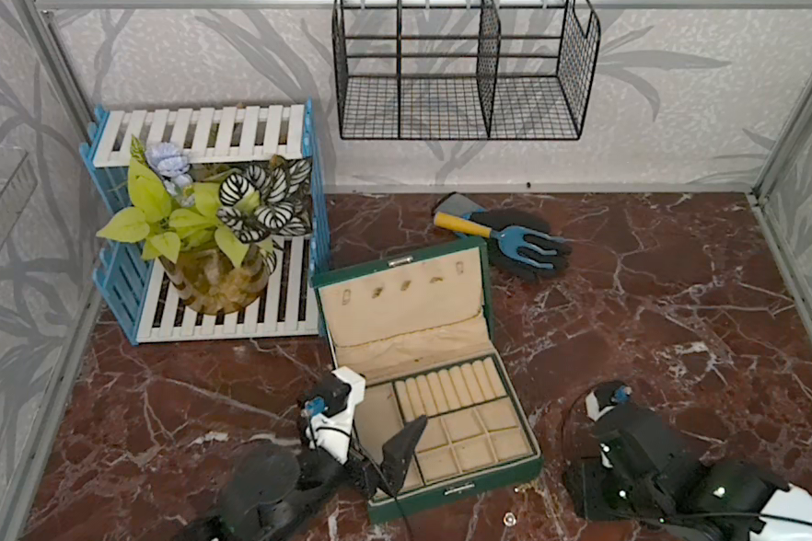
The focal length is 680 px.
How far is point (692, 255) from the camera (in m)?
1.146
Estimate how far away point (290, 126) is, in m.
0.928
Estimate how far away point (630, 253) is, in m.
1.147
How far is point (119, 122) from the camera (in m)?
0.938
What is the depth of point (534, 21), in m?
1.022
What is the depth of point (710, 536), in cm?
57.6
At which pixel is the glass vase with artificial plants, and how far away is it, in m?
(213, 230), 0.850 m
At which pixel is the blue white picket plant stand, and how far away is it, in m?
(210, 222), 0.851 m
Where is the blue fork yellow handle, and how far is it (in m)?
(513, 241), 1.128 m
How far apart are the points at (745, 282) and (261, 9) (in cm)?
87.4
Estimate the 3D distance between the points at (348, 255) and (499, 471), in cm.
46.5
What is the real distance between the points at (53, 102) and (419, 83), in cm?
57.9
